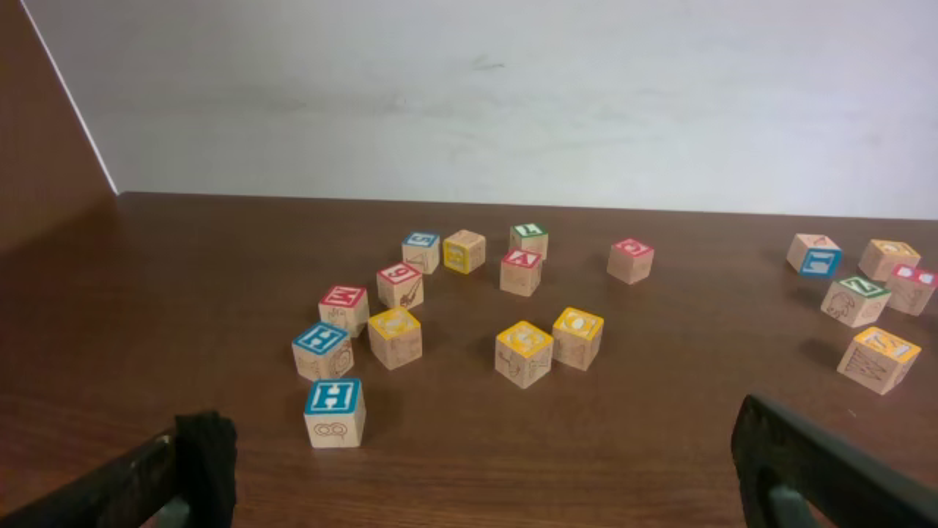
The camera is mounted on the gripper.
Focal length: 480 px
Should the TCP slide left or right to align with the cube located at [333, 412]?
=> Hmm, left.
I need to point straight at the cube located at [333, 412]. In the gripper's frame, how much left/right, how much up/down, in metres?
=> Move the gripper 0.081 m left and 0.132 m down.
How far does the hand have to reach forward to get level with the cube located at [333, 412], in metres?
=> Around 0.144 m to go.
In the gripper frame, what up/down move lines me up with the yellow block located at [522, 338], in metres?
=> The gripper should go 0.126 m down.
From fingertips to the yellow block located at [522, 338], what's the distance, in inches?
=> approx 9.9 in
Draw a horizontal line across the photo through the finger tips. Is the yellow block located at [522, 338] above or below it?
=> The yellow block located at [522, 338] appears above the finger tips in the photo.
